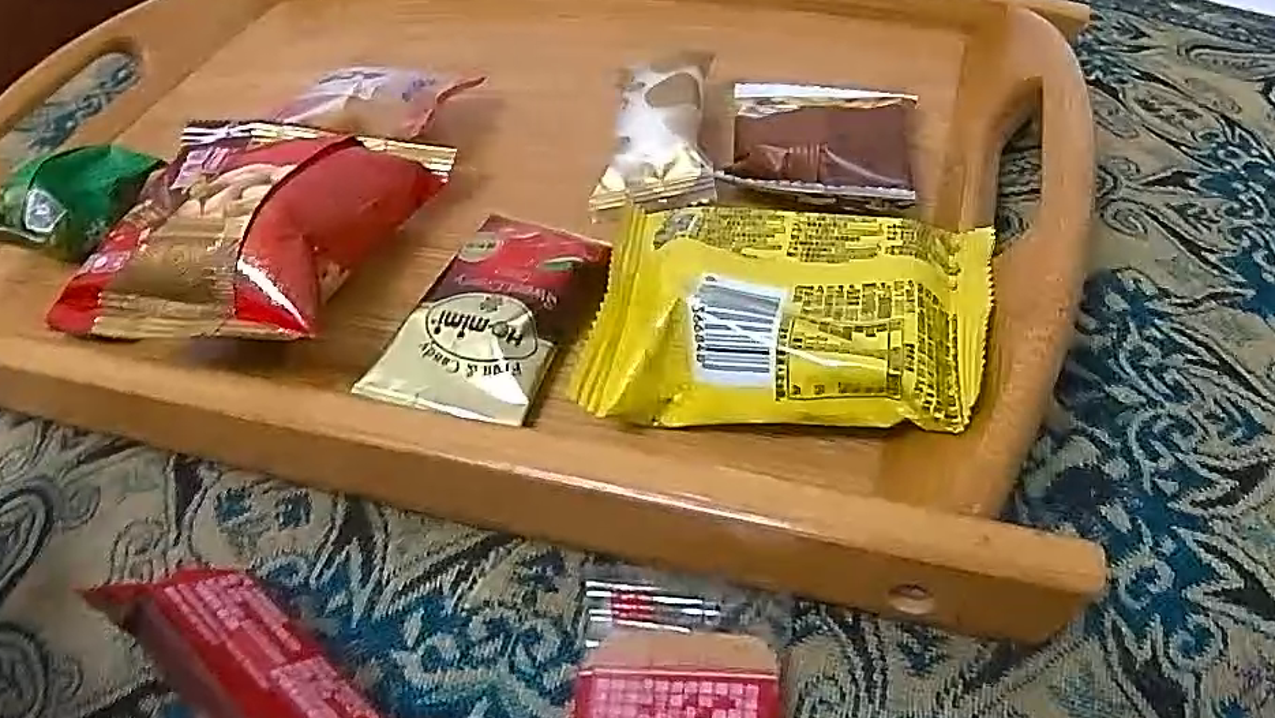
Which direction of camera yaw, right or left, would bring the long red bar closer to the middle of the image? Answer in JSON.
Answer:
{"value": "left"}
Which side edge, left or right, could the long red bar reach only after the longer sideways trip? Answer in JSON.
Answer:
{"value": "right"}
